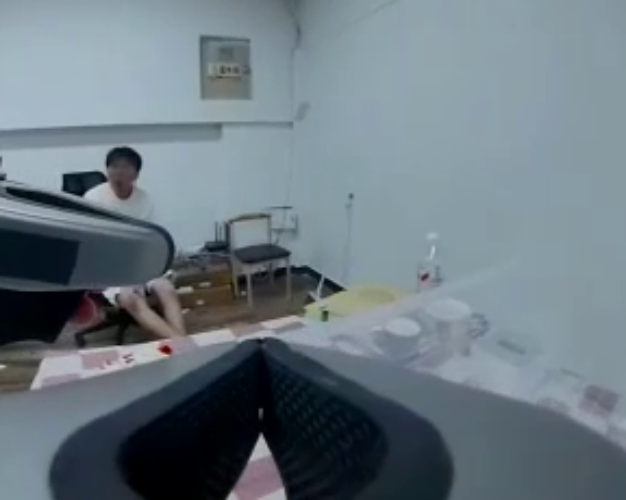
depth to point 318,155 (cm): 266.2
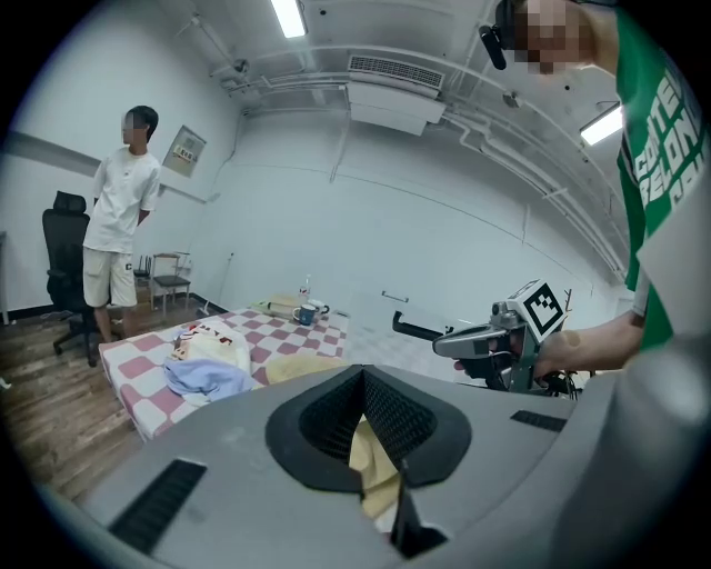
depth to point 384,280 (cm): 180.1
